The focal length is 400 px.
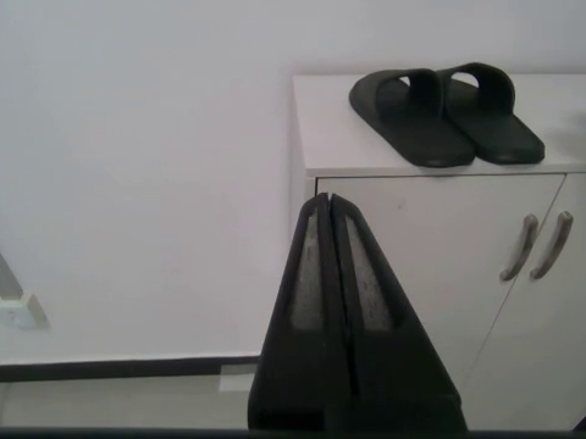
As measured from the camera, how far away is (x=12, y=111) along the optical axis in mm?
499

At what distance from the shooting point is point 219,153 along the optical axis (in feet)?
1.799

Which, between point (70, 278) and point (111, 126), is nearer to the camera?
point (111, 126)

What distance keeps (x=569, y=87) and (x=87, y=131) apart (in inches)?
24.04

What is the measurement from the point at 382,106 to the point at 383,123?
0.032m

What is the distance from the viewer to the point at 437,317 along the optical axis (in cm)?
42.1

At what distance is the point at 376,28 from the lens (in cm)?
47.6

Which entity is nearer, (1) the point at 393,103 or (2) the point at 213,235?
(1) the point at 393,103

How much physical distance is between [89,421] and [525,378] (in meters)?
0.750

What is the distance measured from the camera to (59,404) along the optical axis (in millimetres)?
782

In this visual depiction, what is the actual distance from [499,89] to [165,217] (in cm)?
46.6

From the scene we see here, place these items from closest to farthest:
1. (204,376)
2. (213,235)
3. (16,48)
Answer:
(16,48), (213,235), (204,376)

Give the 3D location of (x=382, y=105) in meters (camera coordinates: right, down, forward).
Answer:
(0.083, -0.106, 0.369)

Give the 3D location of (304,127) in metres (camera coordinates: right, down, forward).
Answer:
(0.010, -0.082, 0.357)

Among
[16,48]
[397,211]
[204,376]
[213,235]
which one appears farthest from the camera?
[204,376]

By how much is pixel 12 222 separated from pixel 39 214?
0.046 metres

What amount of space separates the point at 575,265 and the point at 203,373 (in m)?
0.696

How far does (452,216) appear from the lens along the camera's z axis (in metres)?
0.337

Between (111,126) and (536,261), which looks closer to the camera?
(536,261)

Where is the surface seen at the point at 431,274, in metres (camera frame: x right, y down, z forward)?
(0.132, 0.053, 0.379)

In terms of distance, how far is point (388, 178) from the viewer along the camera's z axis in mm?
308

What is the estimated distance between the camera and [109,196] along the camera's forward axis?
576mm

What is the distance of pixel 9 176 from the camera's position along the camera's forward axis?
0.548m
